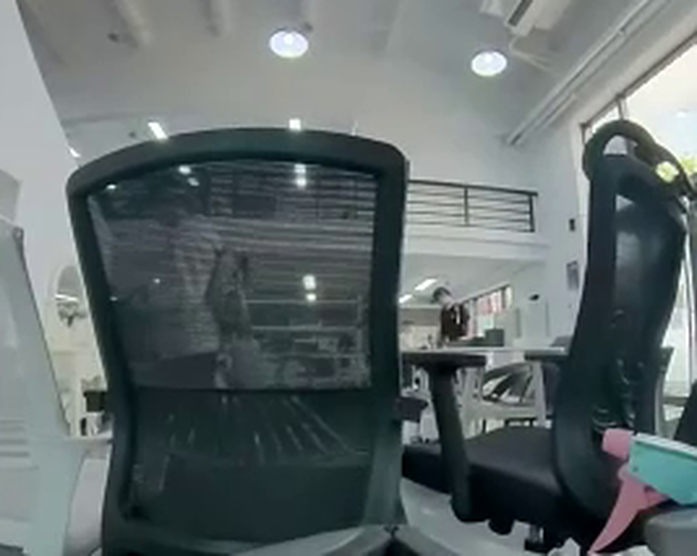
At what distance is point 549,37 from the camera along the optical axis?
4.559m

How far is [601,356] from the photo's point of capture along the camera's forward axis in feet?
1.877

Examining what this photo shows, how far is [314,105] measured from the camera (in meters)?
5.717

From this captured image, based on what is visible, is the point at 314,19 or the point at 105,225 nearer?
the point at 105,225

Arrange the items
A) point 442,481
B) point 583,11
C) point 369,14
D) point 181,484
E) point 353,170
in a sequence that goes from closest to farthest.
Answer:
point 353,170
point 181,484
point 442,481
point 583,11
point 369,14

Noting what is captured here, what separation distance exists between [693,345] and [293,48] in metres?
5.859

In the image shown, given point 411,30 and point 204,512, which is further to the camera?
point 411,30

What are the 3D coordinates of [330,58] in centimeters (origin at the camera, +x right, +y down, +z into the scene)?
(-30.2, -325.7, 559.2)

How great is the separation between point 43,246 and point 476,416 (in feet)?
10.970

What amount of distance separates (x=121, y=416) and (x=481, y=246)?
5.594 meters

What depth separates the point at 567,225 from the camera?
516.0 centimetres

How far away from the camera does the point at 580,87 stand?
447.6 cm

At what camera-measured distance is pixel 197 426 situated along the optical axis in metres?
0.560

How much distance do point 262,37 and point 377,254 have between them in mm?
6277

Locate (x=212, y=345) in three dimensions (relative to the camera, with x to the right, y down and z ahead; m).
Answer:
(-0.194, 0.094, 0.545)

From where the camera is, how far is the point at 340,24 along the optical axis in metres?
5.258

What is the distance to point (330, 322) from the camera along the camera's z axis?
1.717 feet

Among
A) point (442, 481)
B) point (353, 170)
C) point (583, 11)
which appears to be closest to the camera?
point (353, 170)

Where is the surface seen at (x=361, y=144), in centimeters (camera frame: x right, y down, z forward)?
(1.4, -15.7, 45.9)

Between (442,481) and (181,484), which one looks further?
(442,481)

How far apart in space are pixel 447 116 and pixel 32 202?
209.39 inches

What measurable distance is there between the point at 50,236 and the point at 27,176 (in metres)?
0.515

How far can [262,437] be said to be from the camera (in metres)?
0.544
